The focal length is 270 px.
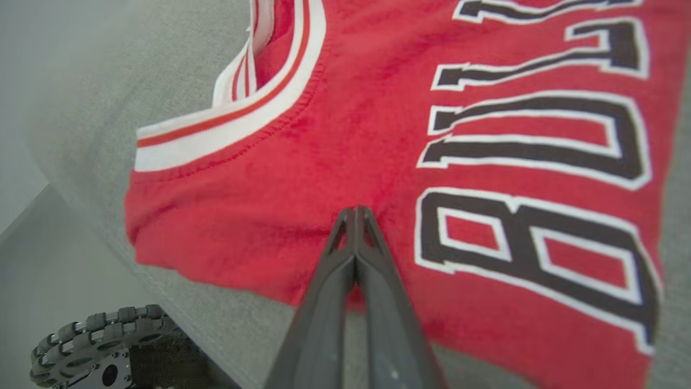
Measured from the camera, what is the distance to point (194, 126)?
113 mm

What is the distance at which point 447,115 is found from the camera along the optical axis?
0.095 meters

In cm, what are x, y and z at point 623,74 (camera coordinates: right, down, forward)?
(7.5, -3.2, 6.7)

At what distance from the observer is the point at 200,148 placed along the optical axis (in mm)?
111

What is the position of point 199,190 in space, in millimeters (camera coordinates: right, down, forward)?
(-57, -1, 105)

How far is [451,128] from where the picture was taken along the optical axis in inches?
3.55

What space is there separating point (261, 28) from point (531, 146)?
0.472 feet

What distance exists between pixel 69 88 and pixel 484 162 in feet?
1.328

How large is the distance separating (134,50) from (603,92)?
351 millimetres

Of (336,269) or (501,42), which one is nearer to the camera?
(336,269)

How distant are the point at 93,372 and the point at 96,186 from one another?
361mm

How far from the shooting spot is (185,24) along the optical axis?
243mm

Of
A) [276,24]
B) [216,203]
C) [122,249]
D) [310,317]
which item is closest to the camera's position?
[310,317]

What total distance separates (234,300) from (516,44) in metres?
0.159

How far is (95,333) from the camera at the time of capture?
0.352 meters

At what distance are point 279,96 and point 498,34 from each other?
92 mm

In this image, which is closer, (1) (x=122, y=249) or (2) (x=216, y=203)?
(2) (x=216, y=203)

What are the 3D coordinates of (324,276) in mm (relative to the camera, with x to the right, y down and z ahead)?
(-5, 22, 71)

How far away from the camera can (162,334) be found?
0.417 meters

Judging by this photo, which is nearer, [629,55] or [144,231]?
[629,55]

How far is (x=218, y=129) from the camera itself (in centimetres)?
11.4

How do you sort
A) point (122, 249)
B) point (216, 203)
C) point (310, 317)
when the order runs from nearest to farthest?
1. point (310, 317)
2. point (216, 203)
3. point (122, 249)

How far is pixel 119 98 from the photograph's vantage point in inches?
8.94
